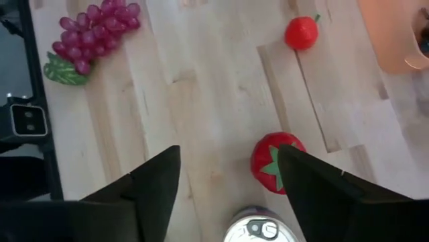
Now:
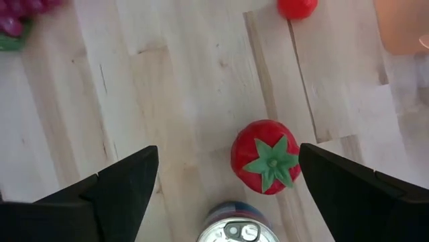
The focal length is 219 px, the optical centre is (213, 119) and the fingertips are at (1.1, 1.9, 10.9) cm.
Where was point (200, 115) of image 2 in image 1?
[223, 131]
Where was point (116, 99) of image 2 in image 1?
[155, 119]
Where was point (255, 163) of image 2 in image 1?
[270, 166]
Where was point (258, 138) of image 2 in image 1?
[272, 145]
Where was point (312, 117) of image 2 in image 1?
[321, 130]
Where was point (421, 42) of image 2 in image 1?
[407, 62]
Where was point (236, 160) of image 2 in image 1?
[254, 166]
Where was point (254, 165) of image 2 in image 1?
[269, 168]
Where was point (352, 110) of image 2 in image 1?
[357, 123]
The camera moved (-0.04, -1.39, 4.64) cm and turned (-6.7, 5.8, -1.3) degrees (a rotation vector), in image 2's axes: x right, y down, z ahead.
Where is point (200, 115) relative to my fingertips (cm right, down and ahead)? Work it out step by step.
Same point in image 1: (223, 131)
Lens distortion: small, but the shift is too small to rely on once the turn is undone
Depth by eye ≈ 23.7 cm
Right of the camera = (x − centre x) × depth / focal length = (200 − 213) × 23.7 / 219 = -1.4 cm
Down from the camera = (y − centre y) × depth / focal length = (115 − 119) × 23.7 / 219 = -0.4 cm
From the fingertips = (right, down, depth) − fingertips = (-1.4, -0.4, 23.7) − (1.1, 1.9, 10.9) = (-2.5, -2.3, 12.8) cm
Would the fingertips close on that exact spot? no
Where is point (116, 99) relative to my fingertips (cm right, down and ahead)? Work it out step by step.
Same point in image 1: (155, 119)
Lens distortion: small, but the shift is too small to rely on once the turn is undone
Depth by eye ≈ 24.1 cm
Right of the camera ≈ -10.8 cm
Down from the camera ≈ -2.3 cm
From the fingertips = (right, down, depth) − fingertips = (-10.8, -2.3, 24.1) − (1.1, 1.9, 10.9) = (-11.9, -4.2, 13.2) cm
Would the fingertips close on that exact spot? no
